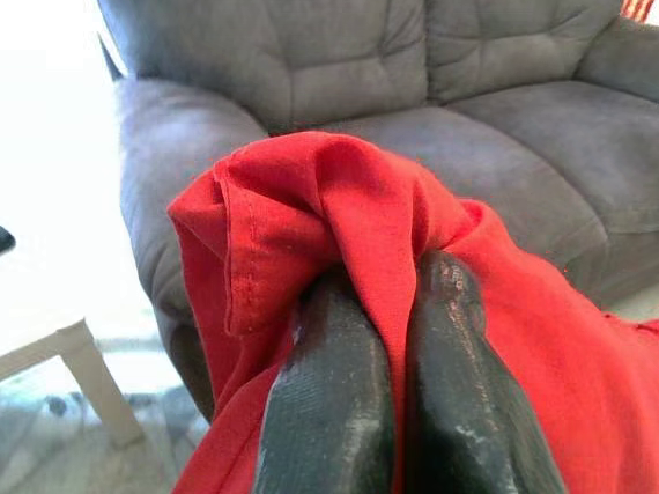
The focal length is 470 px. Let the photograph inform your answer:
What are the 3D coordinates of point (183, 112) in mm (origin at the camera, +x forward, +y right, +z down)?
(752, -233, -214)

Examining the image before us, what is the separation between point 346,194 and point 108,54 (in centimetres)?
100.0

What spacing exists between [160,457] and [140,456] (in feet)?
0.122

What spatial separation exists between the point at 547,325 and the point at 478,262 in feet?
0.074

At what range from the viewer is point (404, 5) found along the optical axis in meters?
1.006

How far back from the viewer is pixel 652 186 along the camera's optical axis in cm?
85.0

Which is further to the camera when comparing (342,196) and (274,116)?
(274,116)

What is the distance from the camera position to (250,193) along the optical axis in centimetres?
7.9

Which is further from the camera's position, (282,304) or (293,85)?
(293,85)

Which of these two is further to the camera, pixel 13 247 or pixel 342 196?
pixel 13 247

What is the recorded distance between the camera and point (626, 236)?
2.704 feet

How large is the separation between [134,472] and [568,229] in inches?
34.69

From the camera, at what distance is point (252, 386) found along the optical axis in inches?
3.57

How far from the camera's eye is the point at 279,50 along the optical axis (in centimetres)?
90.0

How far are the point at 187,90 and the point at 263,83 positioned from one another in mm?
141

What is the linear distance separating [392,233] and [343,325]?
0.017 metres

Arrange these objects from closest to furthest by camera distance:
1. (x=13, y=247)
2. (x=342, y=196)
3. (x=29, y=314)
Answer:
1. (x=342, y=196)
2. (x=29, y=314)
3. (x=13, y=247)

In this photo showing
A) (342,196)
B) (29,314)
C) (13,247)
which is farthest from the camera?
(13,247)

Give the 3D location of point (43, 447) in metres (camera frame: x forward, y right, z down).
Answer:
(0.890, -0.539, 0.378)

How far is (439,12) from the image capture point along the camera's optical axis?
104.8cm

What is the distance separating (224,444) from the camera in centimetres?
8.9

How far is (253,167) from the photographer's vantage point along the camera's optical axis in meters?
0.080

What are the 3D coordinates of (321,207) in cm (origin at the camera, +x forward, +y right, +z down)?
(7.6, -0.1, -0.6)
